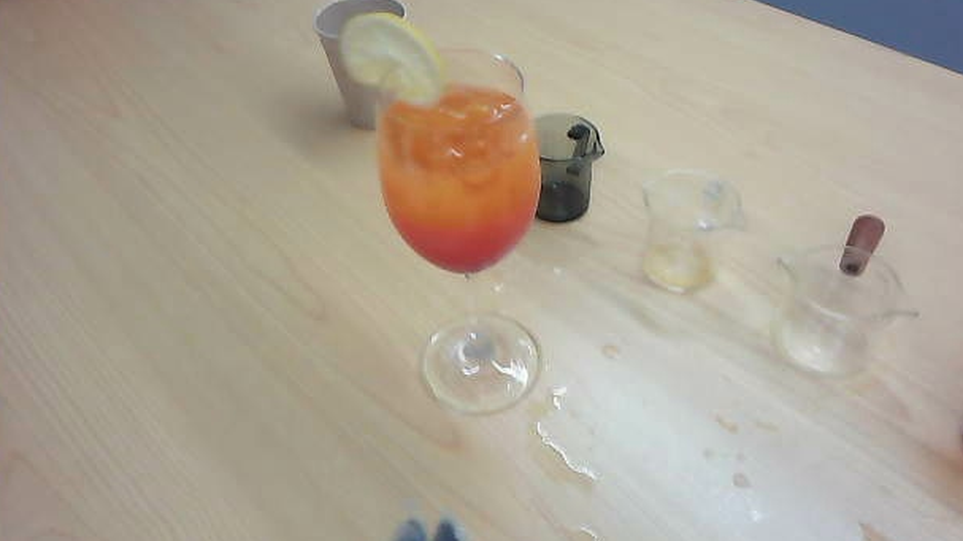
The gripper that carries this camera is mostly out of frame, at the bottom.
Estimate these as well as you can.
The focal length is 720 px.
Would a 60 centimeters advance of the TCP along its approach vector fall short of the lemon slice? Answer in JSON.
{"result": false}

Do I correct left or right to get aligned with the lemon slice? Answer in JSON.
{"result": "left"}

